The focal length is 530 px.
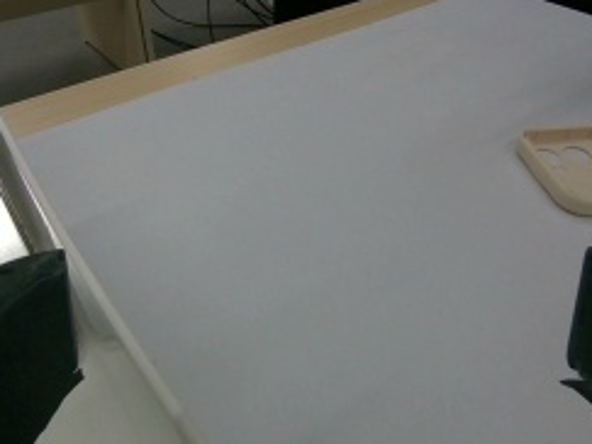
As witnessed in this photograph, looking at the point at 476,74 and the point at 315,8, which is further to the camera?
the point at 315,8

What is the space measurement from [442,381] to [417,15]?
0.436 meters

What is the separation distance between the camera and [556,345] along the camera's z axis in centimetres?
24.7

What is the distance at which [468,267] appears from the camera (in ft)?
0.930

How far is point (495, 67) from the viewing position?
0.466m

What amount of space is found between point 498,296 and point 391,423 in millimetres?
94

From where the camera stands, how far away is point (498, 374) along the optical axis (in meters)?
0.234

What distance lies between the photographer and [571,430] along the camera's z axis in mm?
215

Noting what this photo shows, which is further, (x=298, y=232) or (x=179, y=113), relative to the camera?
(x=179, y=113)

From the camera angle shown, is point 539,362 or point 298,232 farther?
point 298,232

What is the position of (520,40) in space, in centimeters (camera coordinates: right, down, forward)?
(21.2, -17.2, 50.7)

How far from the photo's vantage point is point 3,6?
144.7 cm

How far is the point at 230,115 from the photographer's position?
399 millimetres

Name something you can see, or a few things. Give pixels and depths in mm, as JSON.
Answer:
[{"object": "tray", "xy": [118, 330], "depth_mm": 131}]

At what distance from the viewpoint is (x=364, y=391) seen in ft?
0.740

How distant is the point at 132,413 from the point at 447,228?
195 mm

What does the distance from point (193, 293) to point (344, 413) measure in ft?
0.313

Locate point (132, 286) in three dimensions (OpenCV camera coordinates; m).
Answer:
(-0.083, 0.033, 0.267)
